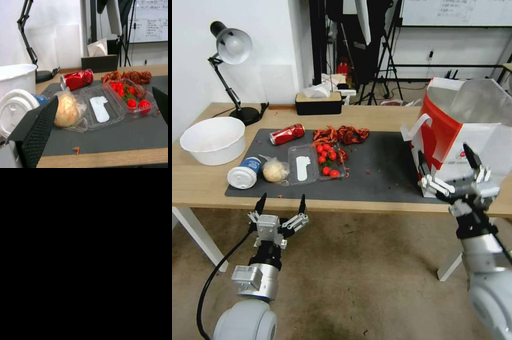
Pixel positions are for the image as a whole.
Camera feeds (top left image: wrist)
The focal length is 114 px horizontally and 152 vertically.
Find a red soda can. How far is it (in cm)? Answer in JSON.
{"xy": [77, 78], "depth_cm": 49.1}
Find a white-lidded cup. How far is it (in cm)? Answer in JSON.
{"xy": [13, 109], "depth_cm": 23.7}
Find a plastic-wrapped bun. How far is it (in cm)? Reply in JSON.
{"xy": [68, 110], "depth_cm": 27.9}
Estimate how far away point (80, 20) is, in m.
0.751
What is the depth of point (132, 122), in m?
0.289
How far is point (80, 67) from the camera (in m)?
0.786
